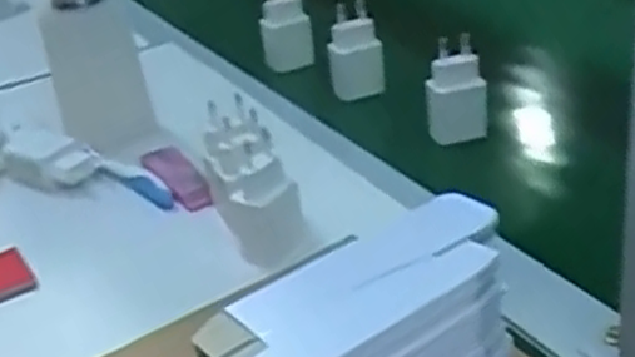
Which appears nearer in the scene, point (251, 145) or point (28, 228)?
point (251, 145)

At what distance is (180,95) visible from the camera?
1.01m

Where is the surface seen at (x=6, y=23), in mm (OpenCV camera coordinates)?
(-319, -160, 1022)

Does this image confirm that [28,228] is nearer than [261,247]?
No

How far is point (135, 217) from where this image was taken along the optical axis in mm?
682

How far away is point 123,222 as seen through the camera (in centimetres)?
68.9

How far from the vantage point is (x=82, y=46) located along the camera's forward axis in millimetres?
800

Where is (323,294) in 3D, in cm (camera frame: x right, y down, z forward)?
(0.3, 5.1, 42.0)

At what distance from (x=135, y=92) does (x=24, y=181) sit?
0.21 metres

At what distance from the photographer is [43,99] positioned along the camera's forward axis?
3.007 ft

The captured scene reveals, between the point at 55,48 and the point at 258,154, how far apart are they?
1.009ft

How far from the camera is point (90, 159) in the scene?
69.1 centimetres

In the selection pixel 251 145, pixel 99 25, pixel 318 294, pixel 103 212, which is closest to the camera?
pixel 318 294

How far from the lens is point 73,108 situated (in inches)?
36.93

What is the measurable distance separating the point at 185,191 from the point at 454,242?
26.1 cm

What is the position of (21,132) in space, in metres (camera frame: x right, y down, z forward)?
(-0.235, -0.037, 0.790)

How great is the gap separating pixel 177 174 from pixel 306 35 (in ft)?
0.86

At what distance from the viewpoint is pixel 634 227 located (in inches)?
16.56

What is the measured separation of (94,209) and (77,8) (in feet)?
0.51

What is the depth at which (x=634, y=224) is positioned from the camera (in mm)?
420

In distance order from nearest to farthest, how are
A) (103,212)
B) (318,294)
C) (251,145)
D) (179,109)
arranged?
(318,294)
(251,145)
(103,212)
(179,109)

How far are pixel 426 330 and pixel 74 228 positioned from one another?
1.233 ft
